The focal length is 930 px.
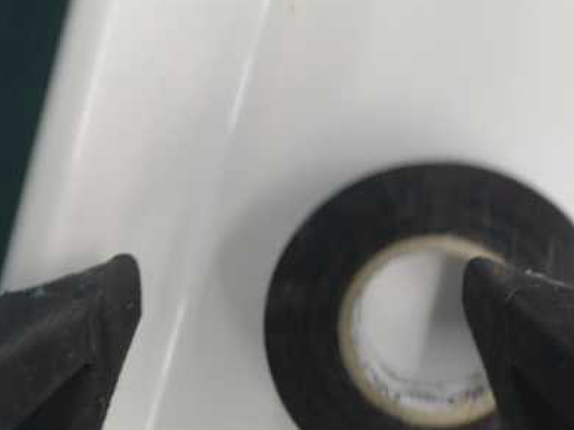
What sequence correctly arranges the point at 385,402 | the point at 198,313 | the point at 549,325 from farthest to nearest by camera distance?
the point at 198,313 > the point at 385,402 > the point at 549,325

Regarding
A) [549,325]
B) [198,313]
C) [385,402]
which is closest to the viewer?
[549,325]

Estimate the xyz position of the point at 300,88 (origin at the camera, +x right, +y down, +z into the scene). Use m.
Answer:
(0.003, -0.027, 0.198)

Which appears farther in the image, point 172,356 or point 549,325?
point 172,356

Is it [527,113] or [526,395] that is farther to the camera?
[527,113]

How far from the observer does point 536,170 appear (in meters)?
0.193

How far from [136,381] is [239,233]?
0.126 ft

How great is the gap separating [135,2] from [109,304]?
5.7cm

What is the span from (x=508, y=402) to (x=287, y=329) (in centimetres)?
5.1

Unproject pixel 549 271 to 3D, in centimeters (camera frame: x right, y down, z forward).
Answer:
(4.8, 1.0, 17.1)

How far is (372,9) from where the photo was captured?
19.6 cm

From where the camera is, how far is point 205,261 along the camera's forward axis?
20.2 centimetres

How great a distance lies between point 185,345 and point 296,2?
3.07 inches

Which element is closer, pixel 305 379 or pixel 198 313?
pixel 305 379

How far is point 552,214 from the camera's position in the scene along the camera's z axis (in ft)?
0.558

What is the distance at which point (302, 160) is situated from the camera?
0.199 metres

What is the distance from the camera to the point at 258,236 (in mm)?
201

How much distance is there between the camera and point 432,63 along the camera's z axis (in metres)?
0.195

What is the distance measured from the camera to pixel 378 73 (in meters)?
0.196

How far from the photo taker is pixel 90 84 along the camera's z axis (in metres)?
0.167

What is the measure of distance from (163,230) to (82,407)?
5.9 centimetres

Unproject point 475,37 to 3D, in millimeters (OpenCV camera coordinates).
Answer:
(39, -37, 193)

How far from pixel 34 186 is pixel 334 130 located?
0.063 metres
